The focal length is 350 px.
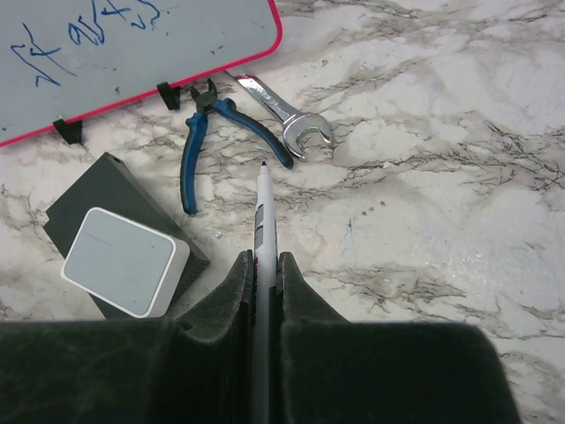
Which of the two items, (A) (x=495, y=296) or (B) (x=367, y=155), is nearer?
(A) (x=495, y=296)

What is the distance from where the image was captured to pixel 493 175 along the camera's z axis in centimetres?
29.5

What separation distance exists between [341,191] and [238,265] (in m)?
0.22

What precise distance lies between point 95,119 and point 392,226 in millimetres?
383

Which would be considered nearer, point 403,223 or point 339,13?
point 403,223

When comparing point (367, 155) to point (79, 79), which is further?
point (79, 79)

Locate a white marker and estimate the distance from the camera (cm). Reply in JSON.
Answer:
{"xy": [263, 221], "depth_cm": 15.4}

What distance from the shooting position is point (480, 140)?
12.00 inches

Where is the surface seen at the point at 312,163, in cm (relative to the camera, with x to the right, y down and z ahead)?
(2.7, -5.0, 34.3)

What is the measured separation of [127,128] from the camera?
41.8cm

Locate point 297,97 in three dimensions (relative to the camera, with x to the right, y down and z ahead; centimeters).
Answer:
(1.3, -12.3, 36.5)

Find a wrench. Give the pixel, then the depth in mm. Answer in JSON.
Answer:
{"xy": [282, 113], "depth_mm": 359}

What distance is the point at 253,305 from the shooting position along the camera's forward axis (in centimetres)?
11.3

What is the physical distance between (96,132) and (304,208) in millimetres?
289

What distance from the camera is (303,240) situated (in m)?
0.33

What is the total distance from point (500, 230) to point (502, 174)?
0.160 feet

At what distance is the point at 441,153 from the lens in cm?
31.1

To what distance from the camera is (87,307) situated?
37.4cm

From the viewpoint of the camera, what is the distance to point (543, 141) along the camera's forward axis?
29.1 cm
